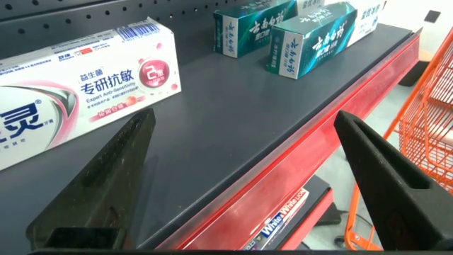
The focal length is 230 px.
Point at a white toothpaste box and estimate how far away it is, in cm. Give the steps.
Location: (81, 82)
Opposite edges: (69, 41), (94, 129)
Size in the image = √((94 - 69)² + (129 - 41)²) = 91 px
Real size ≈ 7.8 cm
Distance = focal length × real size / size in the image = 230 × 7.8 / 91 = 19.7 cm
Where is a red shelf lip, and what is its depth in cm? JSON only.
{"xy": [224, 227], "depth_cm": 17.9}
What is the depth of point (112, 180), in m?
0.08
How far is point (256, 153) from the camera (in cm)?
20.5
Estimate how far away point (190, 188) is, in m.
0.18
